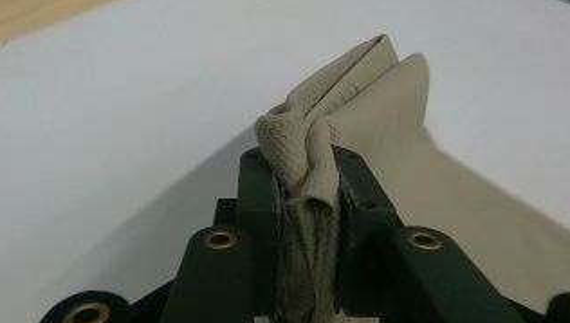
the spot at <47, 141> depth: 0.170 meters.
the spot at <35, 76> vs the spot at <186, 307> closest: The spot at <186, 307>.
straight-line distance the spot at <29, 129> to the spot at <186, 307>: 0.161 meters.
viewer distance to the spot at <413, 125>: 0.204 meters.
